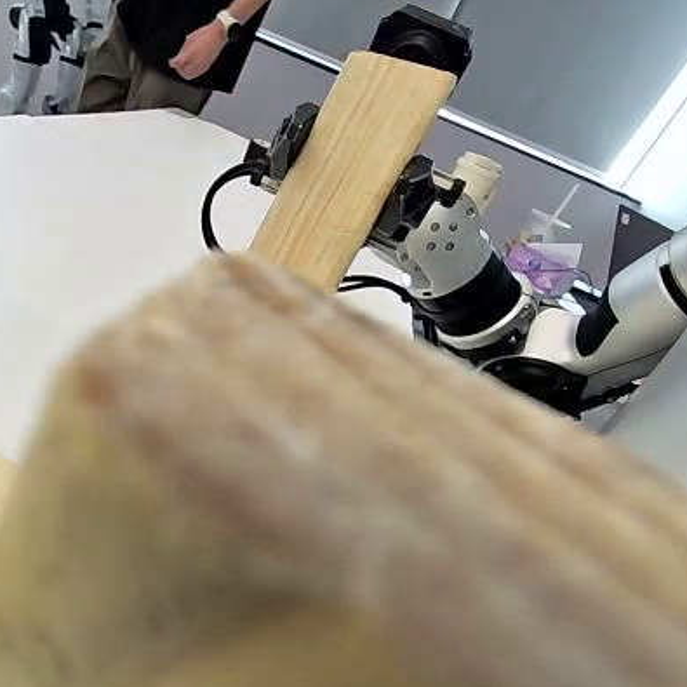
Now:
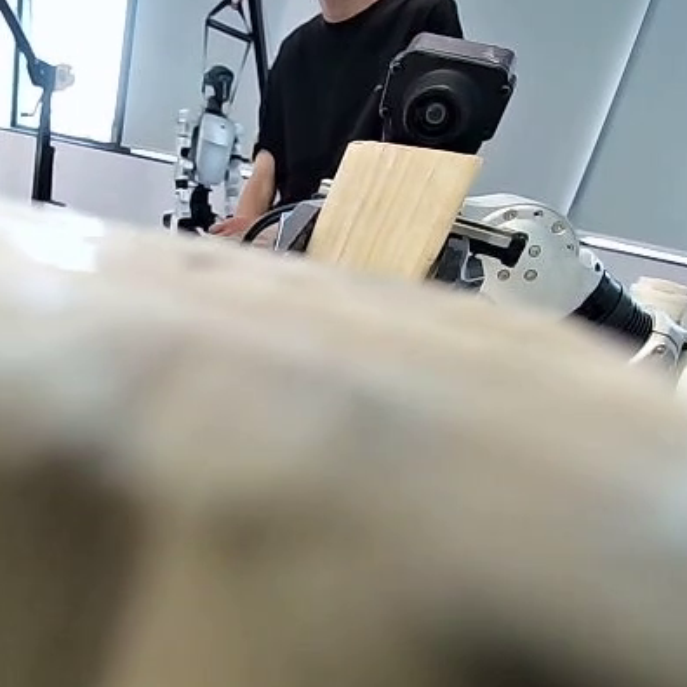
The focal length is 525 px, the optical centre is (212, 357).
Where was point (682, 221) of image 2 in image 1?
[509, 101]
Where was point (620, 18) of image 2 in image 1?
out of view
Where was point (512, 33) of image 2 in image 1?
out of view
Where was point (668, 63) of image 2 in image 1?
out of view
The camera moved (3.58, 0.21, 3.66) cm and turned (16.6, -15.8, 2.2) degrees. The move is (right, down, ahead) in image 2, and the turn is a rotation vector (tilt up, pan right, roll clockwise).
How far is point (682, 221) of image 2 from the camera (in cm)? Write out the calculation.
Match in image 1: (509, 101)
Lens distortion: small
Corrected for the turn = (509, 101) rotated by (-16.6, 15.8, -2.2) degrees = (683, 223)
Shift in y = 223 - 221 = 2 px, too small to triangulate
Depth by eye ≈ 200.2 cm
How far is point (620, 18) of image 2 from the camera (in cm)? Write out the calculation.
Match in image 1: out of view, so can't triangulate
Depth by eye ≈ 195.6 cm
